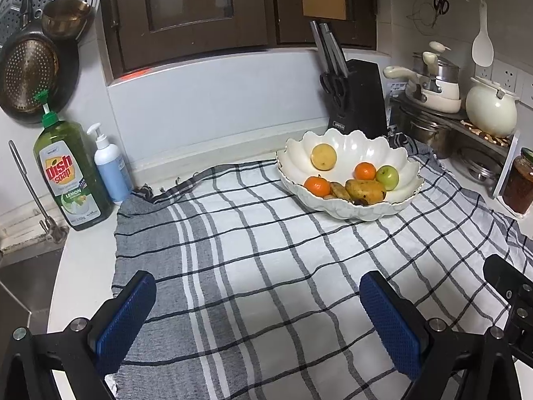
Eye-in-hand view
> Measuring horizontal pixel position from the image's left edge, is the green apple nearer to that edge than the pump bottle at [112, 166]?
no
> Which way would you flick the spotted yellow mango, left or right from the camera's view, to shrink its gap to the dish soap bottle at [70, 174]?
left
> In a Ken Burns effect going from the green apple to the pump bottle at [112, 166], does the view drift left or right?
left
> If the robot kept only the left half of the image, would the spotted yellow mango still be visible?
no
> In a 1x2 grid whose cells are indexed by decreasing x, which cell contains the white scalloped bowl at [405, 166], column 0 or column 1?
column 0
